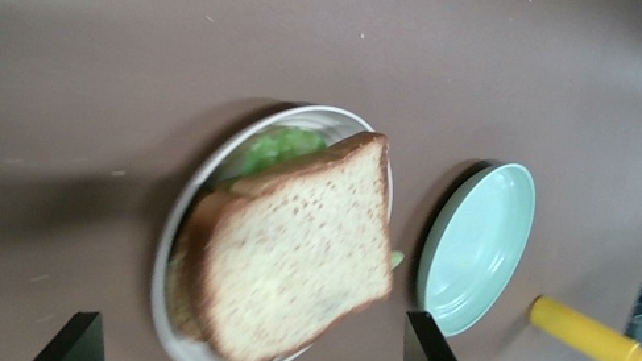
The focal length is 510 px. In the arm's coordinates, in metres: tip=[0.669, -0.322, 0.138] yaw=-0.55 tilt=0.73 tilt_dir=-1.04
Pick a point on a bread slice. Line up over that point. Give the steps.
Bread slice: at (285, 252)
Going straight down, the gripper lands at: (93, 162)
Gap right in the image ≈ 0.076 m
Gap up in the image ≈ -0.058 m
Image right, in the arm's axes = (cos(yaw), sin(yaw)) = (cos(-0.55), sin(-0.55)) = (0.853, -0.523)
Image up, in the arm's axes = (-sin(yaw), cos(yaw)) = (0.523, 0.853)
Move = gap right × image right + gap up × image up = 0.076 × (0.853, -0.523) + (-0.058) × (0.523, 0.853) = (0.034, -0.089) m
Target = tip + move = (0.669, -0.322) + (0.034, -0.089) = (0.703, -0.411) m
Length of the move = √(0.034² + (-0.089)²) = 0.095 m
Already lined up (within 0.02 m)? 0.095 ≥ 0.02, so no
